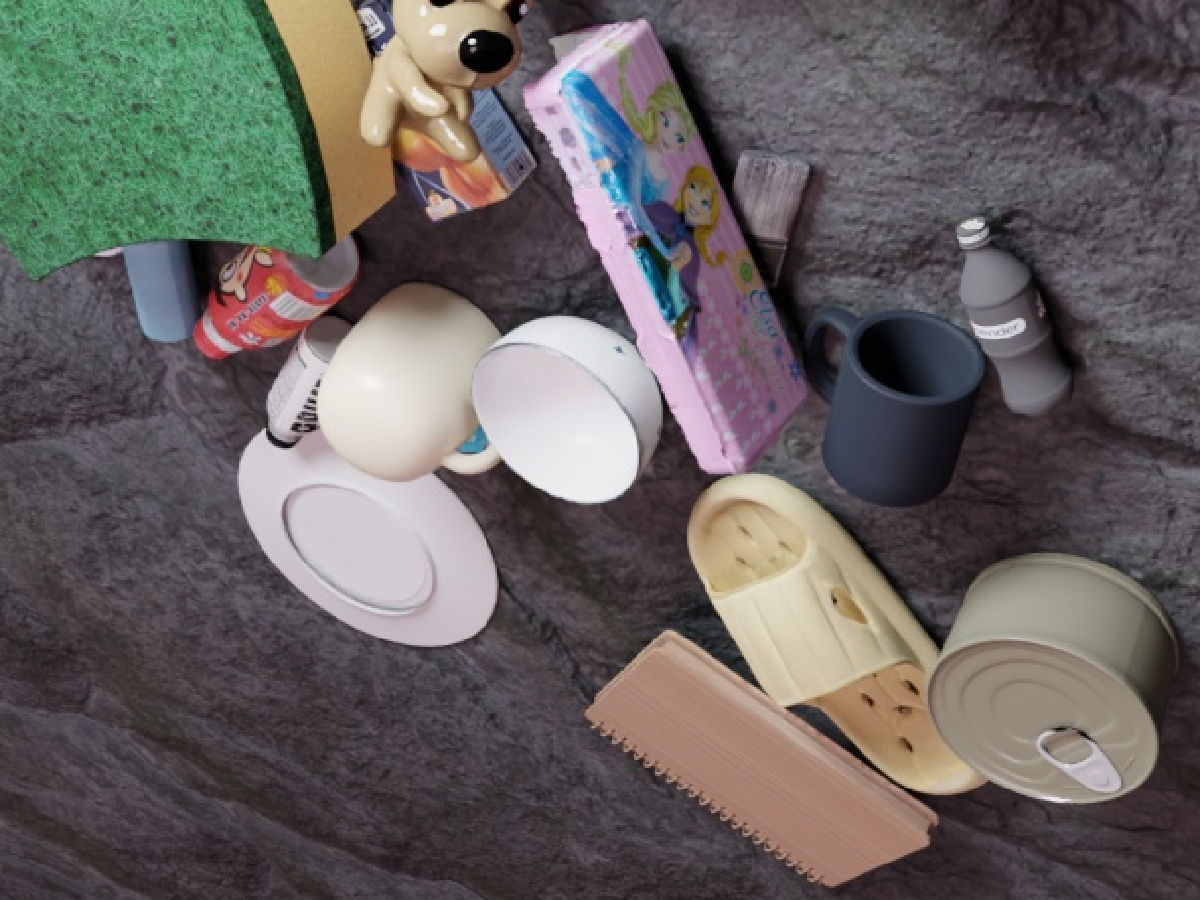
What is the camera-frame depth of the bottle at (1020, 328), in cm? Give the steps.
Edge pixels: (961, 221), (1050, 410)
True size across the line of sight ≈ 10.4 cm
Apparent size = sqrt((1050 - 961)^2 + (410 - 221)^2) = 209 px
Focal length ≈ 1810 px
Distance = focal length * true size / apparent size = 1810 * 10.4 / 209 = 90.1 cm
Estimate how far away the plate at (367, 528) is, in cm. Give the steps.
Edge pixels: (239, 498), (498, 588)
True size across the line of sight ≈ 19.2 cm
Apparent size = sqrt((498 - 239)^2 + (588 - 498)^2) = 274 px
Distance = focal length * true size / apparent size = 1810 * 19.2 / 274 = 126.8 cm
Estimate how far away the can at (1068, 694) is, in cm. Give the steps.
Edge pixels: (928, 678), (1176, 678)
True size across the line of sight ≈ 13.9 cm
Apparent size = 1176 - 928 = 248 px
Distance = focal length * true size / apparent size = 1810 * 13.9 / 248 = 101.4 cm
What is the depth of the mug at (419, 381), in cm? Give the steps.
Edge pixels: (457, 293), (361, 471)
True size across the line of sight ≈ 12.1 cm
Apparent size = sqrt((457 - 361)^2 + (471 - 293)^2) = 202 px
Distance = focal length * true size / apparent size = 1810 * 12.1 / 202 = 108.4 cm
